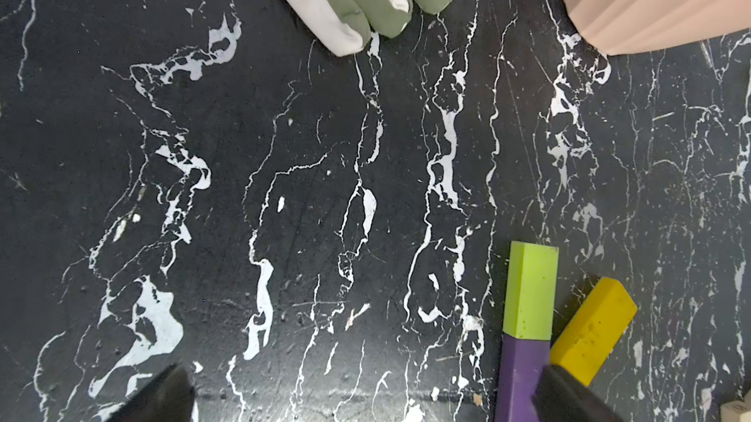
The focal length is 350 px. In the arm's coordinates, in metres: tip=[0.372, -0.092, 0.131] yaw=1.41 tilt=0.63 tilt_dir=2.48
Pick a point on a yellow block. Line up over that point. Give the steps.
Yellow block: pixel (590, 330)
Going straight down, the gripper lands at: (303, 291)
Offset right in the image ≈ 0.203 m
Offset up in the image ≈ -0.036 m
Image right, in the arm's axes = (cos(yaw), sin(yaw)) = (cos(1.41), sin(1.41)) = (0.160, 0.987)
Image up, in the arm's axes = (-sin(yaw), cos(yaw)) = (-0.987, 0.160)
Move = offset right · image right + offset up · image up = 0.203 · (0.160, 0.987) + (-0.036) · (-0.987, 0.160) = (0.068, 0.195) m
Goal = tip + move = (0.372, -0.092) + (0.068, 0.195) = (0.440, 0.103) m
Distance to move = √(0.068² + 0.195²) = 0.207 m
Lined up already (within 0.02 m)? 0.207 ≥ 0.02, so no
